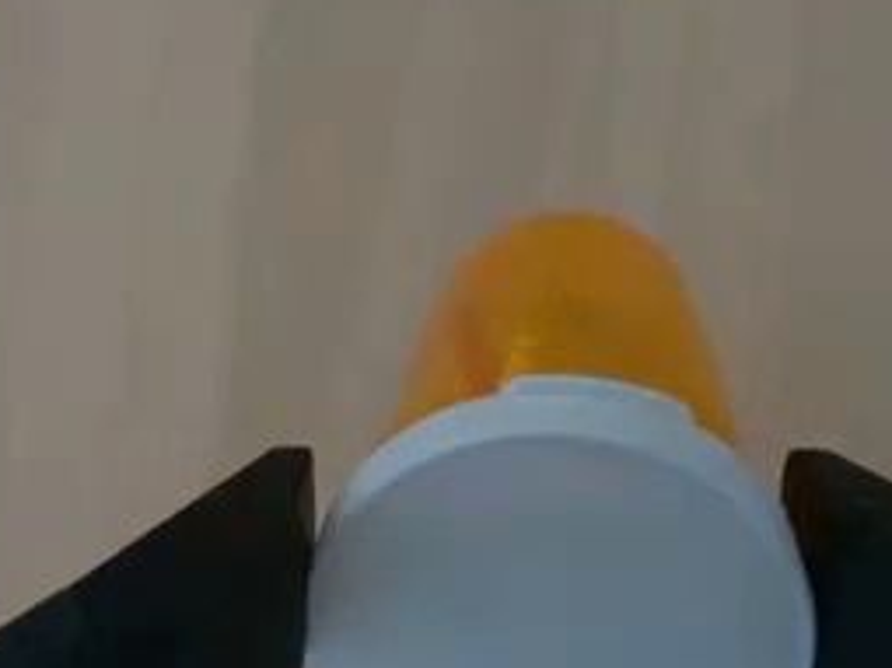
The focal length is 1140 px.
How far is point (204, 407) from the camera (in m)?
0.216
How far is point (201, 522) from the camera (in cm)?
8.7
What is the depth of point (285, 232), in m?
0.216
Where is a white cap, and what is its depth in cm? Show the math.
Location: (561, 606)
Edge pixels: (313, 606), (809, 606)
Size in pixels = 809 − 313 = 496 px
Physical size ≈ 4.1 cm
Distance = focal length × physical size / size in pixels = 1140 × 4.1 / 496 = 9.4 cm
